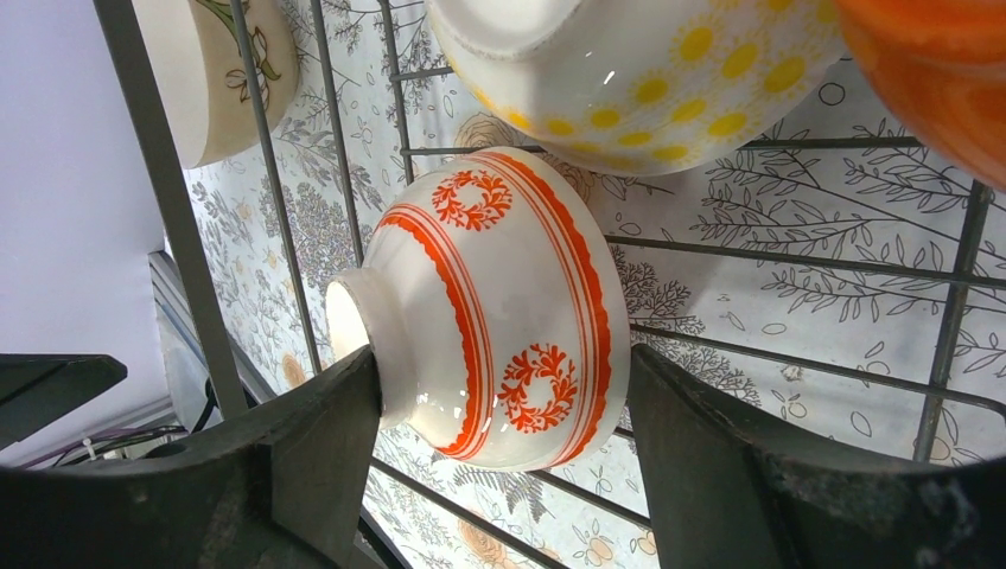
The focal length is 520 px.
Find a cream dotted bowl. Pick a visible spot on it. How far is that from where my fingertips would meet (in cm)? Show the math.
Where the fingertips would meet: pixel (505, 353), depth ≈ 14.9 cm
Cream dotted bowl: pixel (644, 83), depth ≈ 10.7 cm
Forward = object depth − fingertip depth = 10.7 − 14.9 = -4.2 cm
Right of the fingertips ≈ 2.9 cm
Down from the fingertips ≈ -6.2 cm
Straight-line distance = √(forward² + right² + down²) = √((-4.2)² + 2.9² + (-6.2)²) = 8.0 cm
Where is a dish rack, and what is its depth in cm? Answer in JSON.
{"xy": [959, 279], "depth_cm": 13.4}
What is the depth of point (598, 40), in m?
0.102
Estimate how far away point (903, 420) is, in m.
0.152
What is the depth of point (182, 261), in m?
0.184
